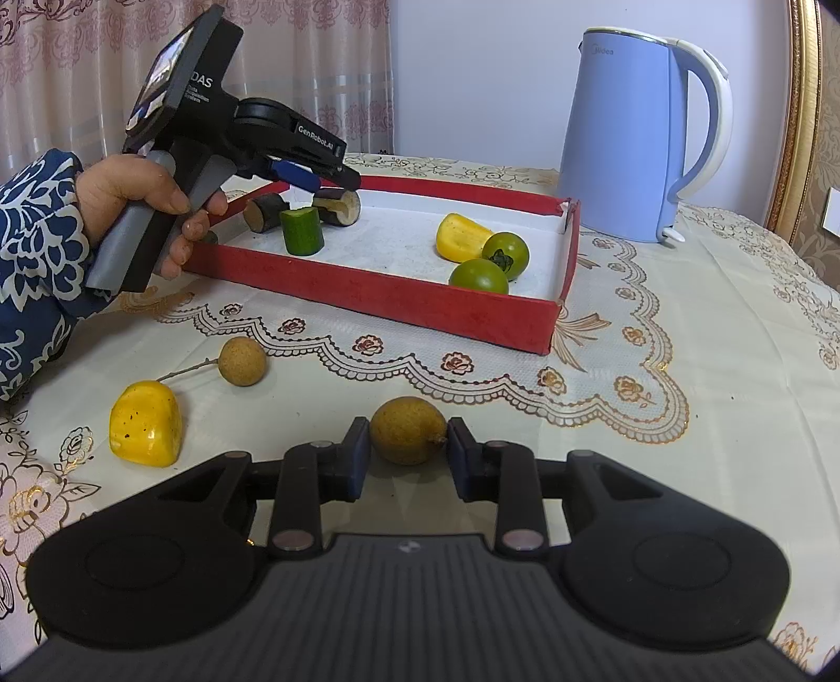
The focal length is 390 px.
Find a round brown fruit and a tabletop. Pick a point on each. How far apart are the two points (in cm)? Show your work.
Round brown fruit: at (407, 429), depth ≈ 13.4 cm
Tabletop: at (683, 377), depth ≈ 19.4 cm
Gap across the image ≈ 16.7 cm
Depth gap = 19.4 - 13.4 = 6.0 cm
Distance = √(gap across the image² + depth gap²) = √(16.7² + 6.0²) = 17.7 cm
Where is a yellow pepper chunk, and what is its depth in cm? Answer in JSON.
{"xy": [145, 431], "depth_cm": 14.2}
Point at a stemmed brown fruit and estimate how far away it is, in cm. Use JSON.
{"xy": [242, 362], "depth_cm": 18.6}
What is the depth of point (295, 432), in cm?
17.1
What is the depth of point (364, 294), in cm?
23.0
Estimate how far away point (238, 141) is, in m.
0.213
